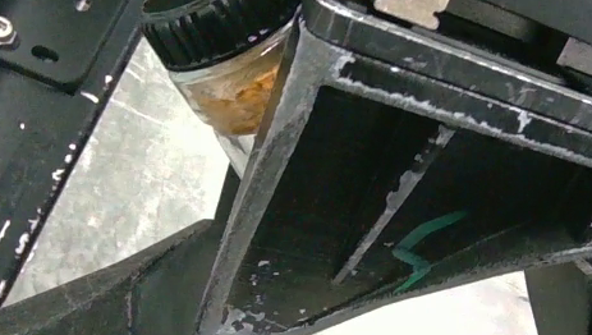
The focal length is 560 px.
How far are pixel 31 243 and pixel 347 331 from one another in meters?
0.149

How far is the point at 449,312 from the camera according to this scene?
1.002 feet

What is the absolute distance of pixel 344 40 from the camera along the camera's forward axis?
0.072m

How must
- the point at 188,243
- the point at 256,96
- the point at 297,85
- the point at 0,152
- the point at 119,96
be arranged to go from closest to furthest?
the point at 297,85
the point at 256,96
the point at 188,243
the point at 0,152
the point at 119,96

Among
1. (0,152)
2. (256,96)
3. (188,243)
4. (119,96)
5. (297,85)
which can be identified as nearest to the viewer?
(297,85)

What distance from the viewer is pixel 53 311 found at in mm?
94

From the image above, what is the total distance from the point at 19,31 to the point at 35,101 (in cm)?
3.2

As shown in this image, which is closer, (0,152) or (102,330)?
(102,330)

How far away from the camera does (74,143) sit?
10.69 inches

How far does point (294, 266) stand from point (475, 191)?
0.038 meters

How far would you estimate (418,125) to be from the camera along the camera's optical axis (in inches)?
3.36

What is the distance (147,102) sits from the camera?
288mm

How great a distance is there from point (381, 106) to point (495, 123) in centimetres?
1.9

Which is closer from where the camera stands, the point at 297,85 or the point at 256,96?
the point at 297,85

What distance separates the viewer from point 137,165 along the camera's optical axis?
0.278 metres

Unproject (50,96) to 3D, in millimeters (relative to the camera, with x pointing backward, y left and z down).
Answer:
(-273, 109, -32)

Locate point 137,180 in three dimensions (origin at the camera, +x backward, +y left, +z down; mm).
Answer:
(-276, 72, 6)

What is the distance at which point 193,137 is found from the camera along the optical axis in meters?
0.290

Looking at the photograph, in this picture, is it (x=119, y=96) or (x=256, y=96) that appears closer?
(x=256, y=96)

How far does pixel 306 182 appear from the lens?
0.321 feet

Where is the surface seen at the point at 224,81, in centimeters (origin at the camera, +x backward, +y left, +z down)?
(-9.6, 1.1, -1.4)

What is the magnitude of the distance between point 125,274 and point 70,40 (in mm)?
196

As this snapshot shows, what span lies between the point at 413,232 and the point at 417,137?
0.084ft
